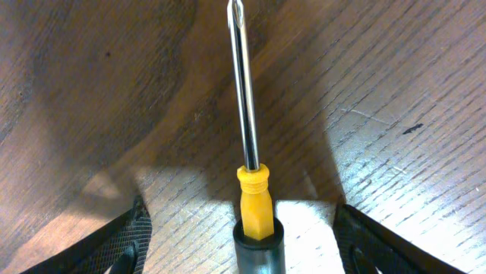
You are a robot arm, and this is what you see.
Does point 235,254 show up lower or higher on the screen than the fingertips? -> Lower.
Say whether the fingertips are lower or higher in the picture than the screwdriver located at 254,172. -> Lower.
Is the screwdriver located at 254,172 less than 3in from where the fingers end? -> Yes.
